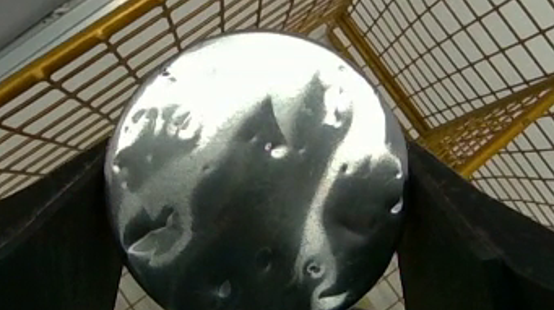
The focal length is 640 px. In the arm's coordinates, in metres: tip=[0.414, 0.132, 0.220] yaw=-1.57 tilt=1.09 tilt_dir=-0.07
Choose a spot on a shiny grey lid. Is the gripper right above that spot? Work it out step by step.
Shiny grey lid: pixel (255, 159)
Going straight down, the gripper lands at: (264, 153)
Offset right in the image: about -0.005 m
Offset up in the image: about -0.004 m
Image right, in the arm's axes = (cos(yaw), sin(yaw)) = (cos(-1.57), sin(-1.57)) = (0.001, -1.000)
Image up, in the arm's axes = (-sin(yaw), cos(yaw)) = (1.000, 0.001)
Move = offset right * image right + offset up * image up = -0.005 * (0.001, -1.000) + (-0.004) * (1.000, 0.001) = (-0.004, 0.005) m
Goal = tip + move = (0.414, 0.132) + (-0.004, 0.005) = (0.410, 0.137) m
Distance to move = sqrt((-0.004)^2 + 0.005^2) = 0.006 m
Lined up (within 0.02 m)? 0.006 < 0.02, so yes
